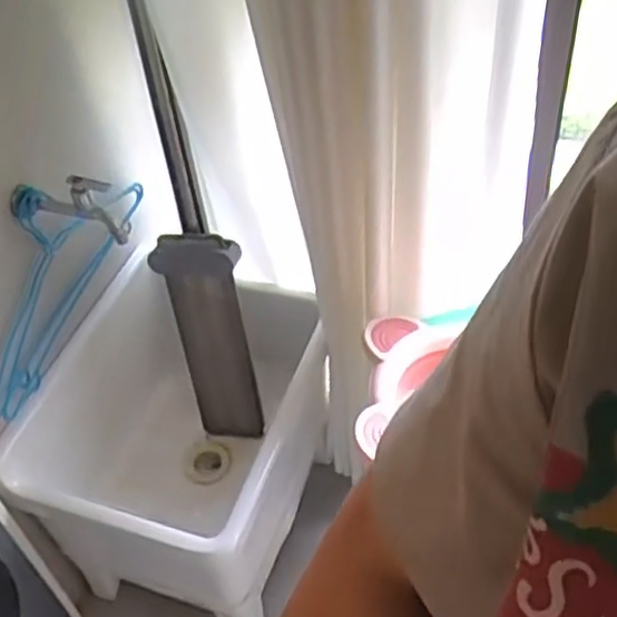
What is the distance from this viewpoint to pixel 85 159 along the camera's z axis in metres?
1.604

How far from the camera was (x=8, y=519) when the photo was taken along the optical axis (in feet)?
3.897

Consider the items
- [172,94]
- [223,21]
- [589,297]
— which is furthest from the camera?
[172,94]

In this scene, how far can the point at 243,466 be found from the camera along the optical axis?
144.3cm

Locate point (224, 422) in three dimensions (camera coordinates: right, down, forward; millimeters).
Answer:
(-157, 212, 1500)

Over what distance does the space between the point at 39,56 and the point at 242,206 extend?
534 mm

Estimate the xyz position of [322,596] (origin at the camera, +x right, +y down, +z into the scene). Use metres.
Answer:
(0.006, 0.131, 0.371)

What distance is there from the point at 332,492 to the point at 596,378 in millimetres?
1398

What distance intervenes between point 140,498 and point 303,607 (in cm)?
99.4

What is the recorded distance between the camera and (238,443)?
58.11 inches

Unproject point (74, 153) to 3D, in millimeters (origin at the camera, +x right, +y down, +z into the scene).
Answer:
(-465, -308, 1573)

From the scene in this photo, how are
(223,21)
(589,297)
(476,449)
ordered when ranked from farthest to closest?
(223,21)
(476,449)
(589,297)

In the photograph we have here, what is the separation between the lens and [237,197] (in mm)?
1340

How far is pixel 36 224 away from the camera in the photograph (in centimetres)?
115.7

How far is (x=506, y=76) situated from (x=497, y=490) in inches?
33.65

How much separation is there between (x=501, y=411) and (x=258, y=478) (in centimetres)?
93.8

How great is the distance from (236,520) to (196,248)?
412mm

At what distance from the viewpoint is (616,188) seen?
7.64 inches

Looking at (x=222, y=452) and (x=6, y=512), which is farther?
(x=222, y=452)

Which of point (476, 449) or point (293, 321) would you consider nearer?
point (476, 449)

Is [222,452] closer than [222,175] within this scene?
No

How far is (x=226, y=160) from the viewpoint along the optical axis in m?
1.280

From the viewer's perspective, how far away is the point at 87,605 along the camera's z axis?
55.98 inches
